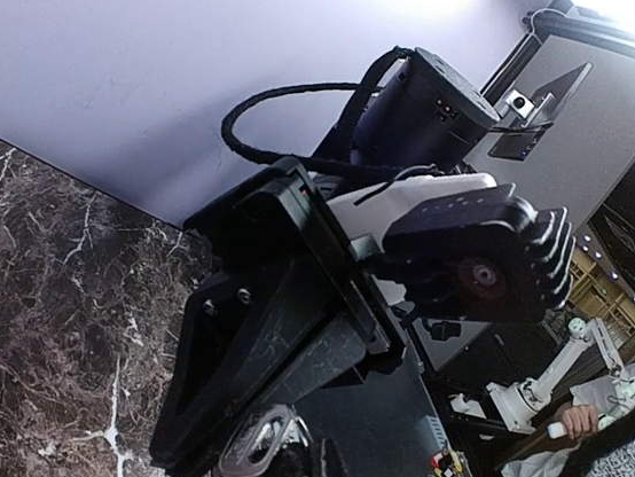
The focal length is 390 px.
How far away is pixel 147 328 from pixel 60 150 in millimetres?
413

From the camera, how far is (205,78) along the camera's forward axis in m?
0.61

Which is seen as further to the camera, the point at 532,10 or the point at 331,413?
the point at 532,10

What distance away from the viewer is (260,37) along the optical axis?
1.932 feet

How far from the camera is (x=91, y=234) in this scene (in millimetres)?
511

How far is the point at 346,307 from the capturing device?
0.456 feet

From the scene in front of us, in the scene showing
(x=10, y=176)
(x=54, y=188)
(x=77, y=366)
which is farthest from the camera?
(x=54, y=188)

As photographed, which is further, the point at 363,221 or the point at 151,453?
the point at 363,221

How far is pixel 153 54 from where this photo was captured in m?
0.57

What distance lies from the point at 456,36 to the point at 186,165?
1.826 ft

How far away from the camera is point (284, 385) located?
0.380 ft

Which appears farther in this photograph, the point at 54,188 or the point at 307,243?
the point at 54,188

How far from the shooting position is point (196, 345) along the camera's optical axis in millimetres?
137

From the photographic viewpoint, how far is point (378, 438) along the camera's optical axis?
1.861ft

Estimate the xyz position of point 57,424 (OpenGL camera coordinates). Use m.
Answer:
(-0.241, -0.173, -0.282)

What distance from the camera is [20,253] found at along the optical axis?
0.39m

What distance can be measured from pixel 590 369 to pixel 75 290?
1068 mm

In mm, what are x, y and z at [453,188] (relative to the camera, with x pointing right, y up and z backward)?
(43, 16, -118)

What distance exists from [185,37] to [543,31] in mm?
663

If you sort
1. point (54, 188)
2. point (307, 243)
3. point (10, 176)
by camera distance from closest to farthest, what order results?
point (307, 243) → point (10, 176) → point (54, 188)

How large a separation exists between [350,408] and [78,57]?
74.0 cm

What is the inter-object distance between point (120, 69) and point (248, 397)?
25.40 inches

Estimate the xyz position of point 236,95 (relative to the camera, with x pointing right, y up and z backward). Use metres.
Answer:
(-0.137, 0.245, -0.635)
